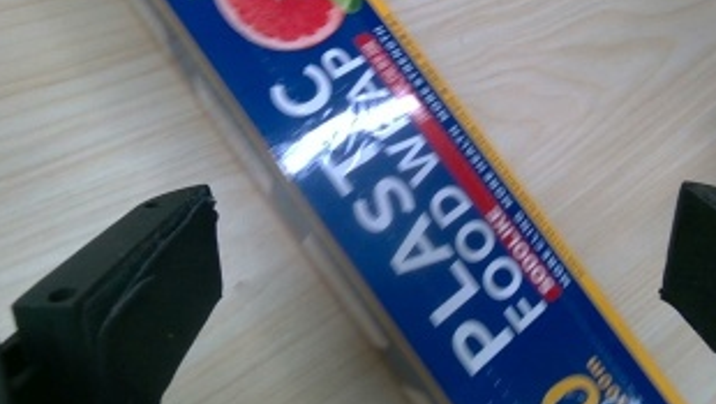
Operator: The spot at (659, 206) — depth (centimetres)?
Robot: About 20.6 cm.
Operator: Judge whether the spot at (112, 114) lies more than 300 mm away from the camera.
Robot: No.
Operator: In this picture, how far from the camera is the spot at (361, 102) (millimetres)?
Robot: About 126 mm.
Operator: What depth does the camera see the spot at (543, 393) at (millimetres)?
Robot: About 120 mm.
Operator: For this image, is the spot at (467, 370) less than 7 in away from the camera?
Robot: Yes.
